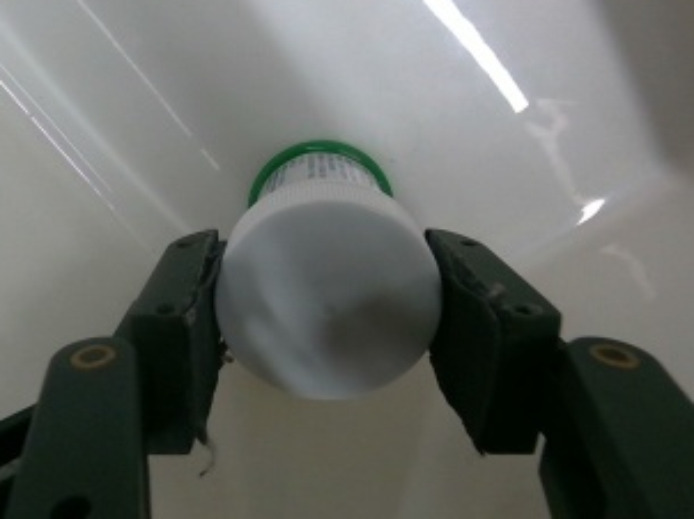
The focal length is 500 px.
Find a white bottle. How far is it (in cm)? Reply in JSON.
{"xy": [325, 313], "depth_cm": 7.6}
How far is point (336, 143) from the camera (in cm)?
13.1
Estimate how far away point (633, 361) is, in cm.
6.6
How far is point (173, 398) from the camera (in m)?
0.07
